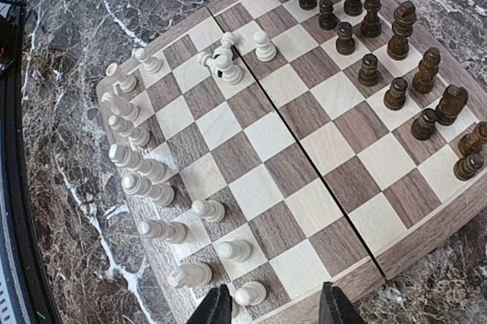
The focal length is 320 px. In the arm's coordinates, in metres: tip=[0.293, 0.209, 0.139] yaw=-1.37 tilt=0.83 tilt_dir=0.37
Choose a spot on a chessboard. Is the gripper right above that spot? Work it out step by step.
Chessboard: pixel (324, 181)
Where the gripper would land: (306, 280)
Gap right in the picture ≈ 0.014 m
Gap up in the picture ≈ 0.065 m
Picture right, in the arm's axes = (cos(yaw), sin(yaw)) = (cos(-1.37), sin(-1.37)) = (0.199, -0.980)
Picture up, in the arm's axes = (-sin(yaw), cos(yaw)) = (0.980, 0.199)
Move = gap right × picture right + gap up × picture up = 0.014 × (0.199, -0.980) + 0.065 × (0.980, 0.199) = (0.066, -0.001) m
Target = tip + move = (0.293, 0.209) + (0.066, -0.001) = (0.359, 0.208) m
Distance to move = √(0.066² + (-0.001)²) = 0.066 m
Lined up (within 0.02 m)? 0.066 ≥ 0.02, so no
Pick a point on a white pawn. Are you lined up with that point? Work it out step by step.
White pawn: pixel (265, 48)
Where the gripper would land: (306, 280)
Gap right in the picture ≈ -0.024 m
Gap up in the picture ≈ 0.172 m
Picture right, in the arm's axes = (cos(yaw), sin(yaw)) = (cos(-1.37), sin(-1.37)) = (0.199, -0.980)
Picture up, in the arm's axes = (-sin(yaw), cos(yaw)) = (0.980, 0.199)
Move = gap right × picture right + gap up × picture up = -0.024 × (0.199, -0.980) + 0.172 × (0.980, 0.199) = (0.164, 0.058) m
Target = tip + move = (0.293, 0.209) + (0.164, 0.058) = (0.457, 0.267) m
Distance to move = √(0.164² + 0.058²) = 0.174 m
Lined up (within 0.02 m)? 0.174 ≥ 0.02, so no
